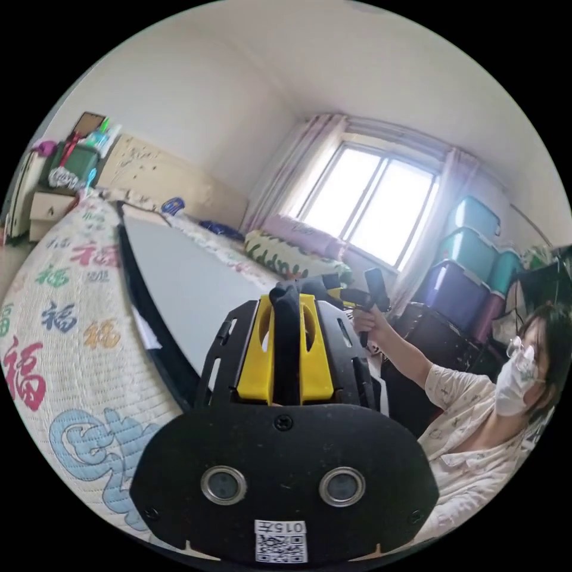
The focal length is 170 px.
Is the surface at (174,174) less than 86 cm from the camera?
nope
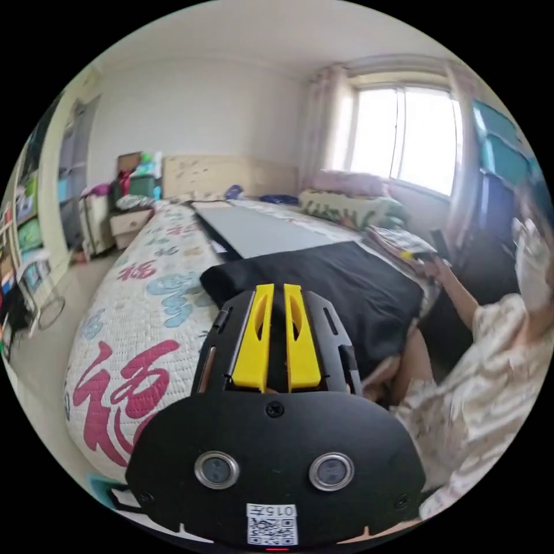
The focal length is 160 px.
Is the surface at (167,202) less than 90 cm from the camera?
nope
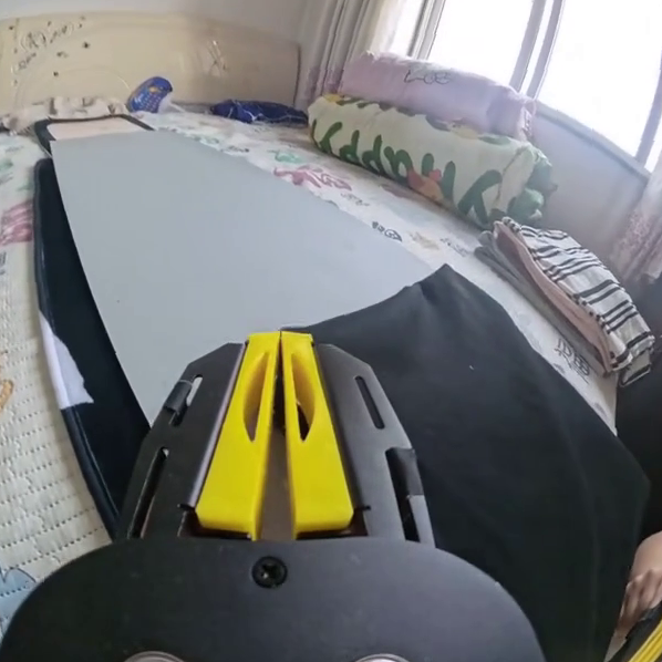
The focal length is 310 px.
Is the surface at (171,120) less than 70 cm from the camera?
nope
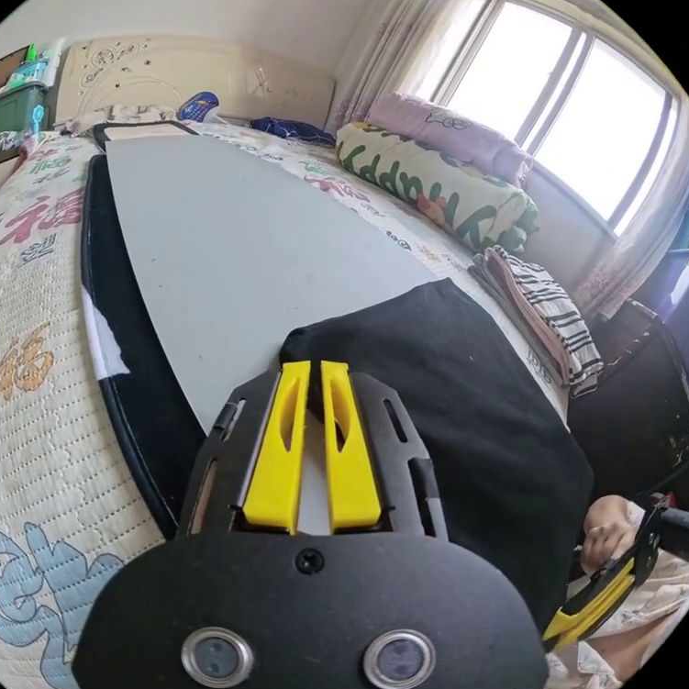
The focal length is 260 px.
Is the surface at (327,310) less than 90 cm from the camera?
yep
